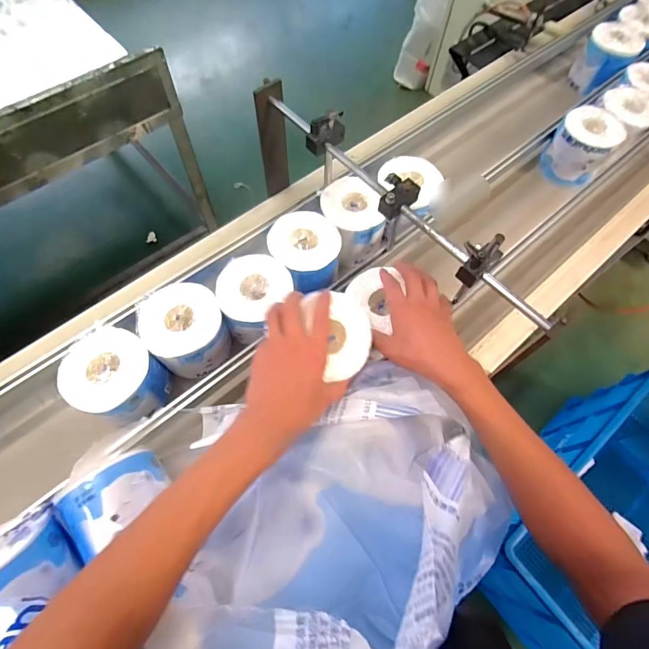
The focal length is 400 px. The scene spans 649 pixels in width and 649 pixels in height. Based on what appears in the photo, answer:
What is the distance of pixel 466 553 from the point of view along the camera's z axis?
433 millimetres

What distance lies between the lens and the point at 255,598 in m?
0.423

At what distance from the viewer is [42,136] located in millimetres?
999

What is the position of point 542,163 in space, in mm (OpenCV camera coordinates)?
(470, -347, 861)

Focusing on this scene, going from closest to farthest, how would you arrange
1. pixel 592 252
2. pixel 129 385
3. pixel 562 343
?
1. pixel 129 385
2. pixel 592 252
3. pixel 562 343

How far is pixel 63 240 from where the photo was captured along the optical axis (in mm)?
2022

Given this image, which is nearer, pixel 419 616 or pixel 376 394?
pixel 419 616

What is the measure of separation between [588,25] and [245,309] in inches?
43.82

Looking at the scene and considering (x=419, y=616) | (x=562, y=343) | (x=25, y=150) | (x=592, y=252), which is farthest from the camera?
(x=562, y=343)

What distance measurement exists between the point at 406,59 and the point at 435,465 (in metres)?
2.734

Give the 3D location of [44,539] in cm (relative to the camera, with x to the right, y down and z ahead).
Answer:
(-29.7, 22.8, 42.4)

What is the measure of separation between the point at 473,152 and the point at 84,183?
6.357 ft

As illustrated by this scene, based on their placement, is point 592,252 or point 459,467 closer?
point 459,467

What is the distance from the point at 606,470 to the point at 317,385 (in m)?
1.747

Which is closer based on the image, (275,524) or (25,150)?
(275,524)

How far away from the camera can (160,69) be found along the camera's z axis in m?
1.070

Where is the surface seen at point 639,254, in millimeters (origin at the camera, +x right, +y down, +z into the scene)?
(1657, -368, 2100)

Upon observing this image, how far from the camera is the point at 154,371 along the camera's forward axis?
56.1 cm

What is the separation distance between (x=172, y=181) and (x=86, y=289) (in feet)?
2.817

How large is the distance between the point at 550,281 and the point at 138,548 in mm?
756

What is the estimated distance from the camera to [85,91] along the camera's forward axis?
981 millimetres

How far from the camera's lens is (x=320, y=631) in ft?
0.944

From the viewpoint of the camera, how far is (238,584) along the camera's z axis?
425 mm
